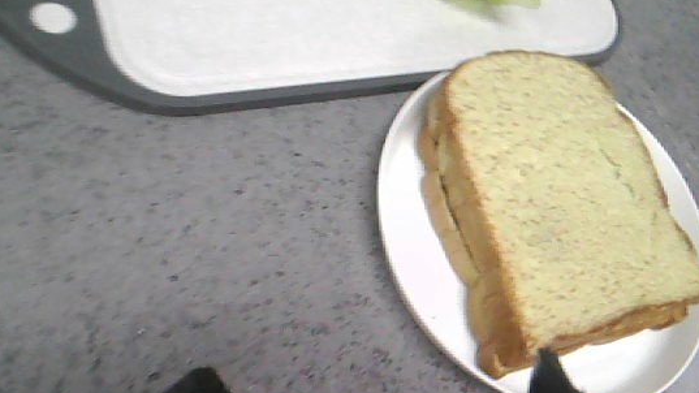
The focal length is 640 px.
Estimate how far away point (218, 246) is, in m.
0.261
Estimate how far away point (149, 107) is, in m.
0.270
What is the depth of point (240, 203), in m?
0.272
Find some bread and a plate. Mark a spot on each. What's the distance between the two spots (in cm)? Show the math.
Bread: pixel (568, 250), depth: about 27.3 cm
Plate: pixel (622, 374), depth: about 30.2 cm
Offset in the image plane: about 6.6 cm
Depth offset = 30.2 - 27.3 = 2.9 cm
Distance = sqrt(offset in the image plane^2 + depth offset^2) = sqrt(6.6^2 + 2.9^2) = 7.2 cm
